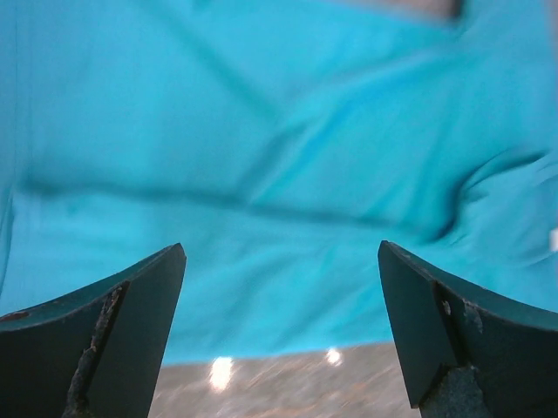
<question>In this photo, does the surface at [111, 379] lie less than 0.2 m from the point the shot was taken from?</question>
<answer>Yes.</answer>
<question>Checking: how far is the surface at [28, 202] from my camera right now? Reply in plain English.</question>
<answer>About 0.226 m from the camera.</answer>
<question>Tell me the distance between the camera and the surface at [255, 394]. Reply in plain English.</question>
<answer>About 0.295 m from the camera.</answer>
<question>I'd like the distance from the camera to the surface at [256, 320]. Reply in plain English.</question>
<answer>Its depth is about 0.290 m.</answer>
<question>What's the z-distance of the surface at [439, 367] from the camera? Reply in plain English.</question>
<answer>About 0.091 m.</answer>
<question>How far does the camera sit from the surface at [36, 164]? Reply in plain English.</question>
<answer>Its depth is about 0.226 m.</answer>
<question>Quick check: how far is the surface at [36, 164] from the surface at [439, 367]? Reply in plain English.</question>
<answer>It's about 0.258 m.</answer>
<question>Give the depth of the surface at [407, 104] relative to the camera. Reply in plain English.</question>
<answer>It's about 0.325 m away.</answer>
